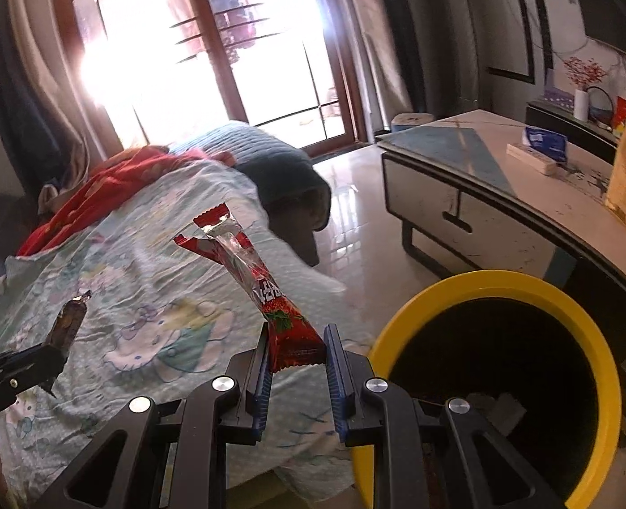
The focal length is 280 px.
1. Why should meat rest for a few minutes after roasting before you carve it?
Resting lets the meat hold on to more of its juices when it is cut.
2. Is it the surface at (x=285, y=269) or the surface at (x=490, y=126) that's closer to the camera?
the surface at (x=285, y=269)
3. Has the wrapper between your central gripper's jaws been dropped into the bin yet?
No, it is still held between the jaws.
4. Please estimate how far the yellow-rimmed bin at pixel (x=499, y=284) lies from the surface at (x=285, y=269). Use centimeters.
21.0 cm
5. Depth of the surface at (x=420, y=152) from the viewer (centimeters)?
68.9 cm
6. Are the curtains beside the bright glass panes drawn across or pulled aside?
The curtains are pulled aside, letting light in.
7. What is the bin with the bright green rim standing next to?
The bin's rim is yellow, not green.
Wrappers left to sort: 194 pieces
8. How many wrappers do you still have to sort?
194 pieces
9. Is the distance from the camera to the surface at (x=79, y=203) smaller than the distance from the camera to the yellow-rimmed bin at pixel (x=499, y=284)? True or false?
false
